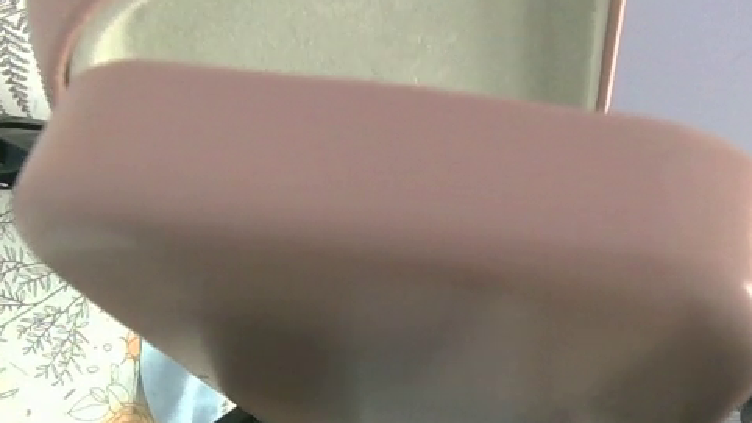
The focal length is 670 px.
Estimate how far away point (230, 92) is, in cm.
7.1
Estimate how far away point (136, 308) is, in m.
0.08
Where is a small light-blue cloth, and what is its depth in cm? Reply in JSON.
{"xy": [186, 405], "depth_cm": 41.6}
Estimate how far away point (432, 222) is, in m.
0.07
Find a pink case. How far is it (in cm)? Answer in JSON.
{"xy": [457, 275], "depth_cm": 6.7}
